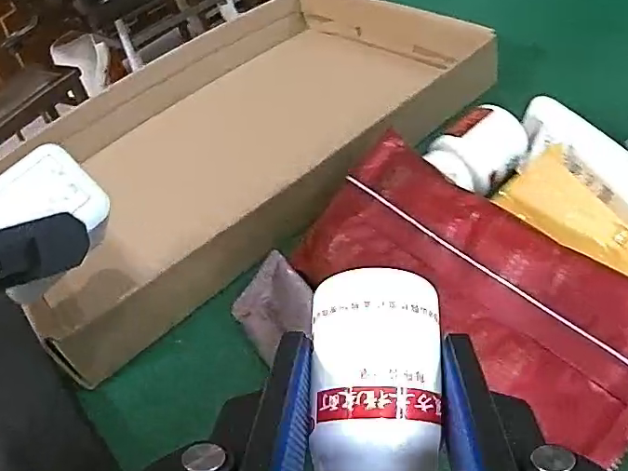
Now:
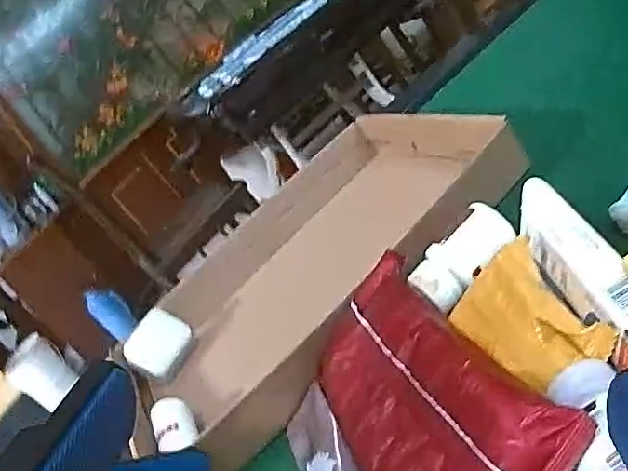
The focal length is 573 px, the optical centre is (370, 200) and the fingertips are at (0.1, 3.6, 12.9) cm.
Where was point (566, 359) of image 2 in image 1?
out of view
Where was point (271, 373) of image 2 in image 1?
[205, 246]
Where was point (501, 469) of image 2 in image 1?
[627, 358]
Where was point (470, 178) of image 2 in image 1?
[450, 79]
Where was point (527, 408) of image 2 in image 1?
out of view
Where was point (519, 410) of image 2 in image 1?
out of view
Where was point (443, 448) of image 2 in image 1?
[536, 335]
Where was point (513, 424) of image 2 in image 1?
out of view
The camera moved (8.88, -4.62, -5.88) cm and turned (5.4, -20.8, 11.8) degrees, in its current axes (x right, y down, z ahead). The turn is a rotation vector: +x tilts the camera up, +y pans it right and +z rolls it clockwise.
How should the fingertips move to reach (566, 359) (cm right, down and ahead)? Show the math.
Same point in image 1: out of view, so can't triangulate
Depth ≈ 19.7 cm
Right of the camera ≈ 7.2 cm
Down from the camera ≈ 5.9 cm
Offset = (right, down, depth) - fingertips = (7.2, 5.9, 19.7) - (0.1, 3.6, 12.9) = (7.1, 2.3, 6.8) cm
Would closing now pinch that exact spot? no
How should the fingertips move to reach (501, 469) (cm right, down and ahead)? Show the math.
Same point in image 1: (627, 358)
Lens distortion: noticeable, but triangulation still works here
With the camera's turn undone = (627, 358) rotated by (-5.4, 20.8, -11.8) degrees = (1005, 375)
Shift in x = 1005 - 501 = 504 px
Pixels from centre = 1005 - 370 = 635 px
Depth = (focal length * move right - pixels from centre * move ahead) / shift = (573 * 8.88 - 635 * (-5.88)) / 504 = (5088.24 - (-3733.8)) / 504 = 8822.04 / 504 = 17.5 cm
Right of the camera ≈ 4.5 cm
Down from the camera ≈ 9.1 cm
Offset = (right, down, depth) - fingertips = (4.5, 9.1, 17.5) - (0.1, 3.6, 12.9) = (4.4, 5.5, 4.6) cm
Would closing now pinch that exact spot? no
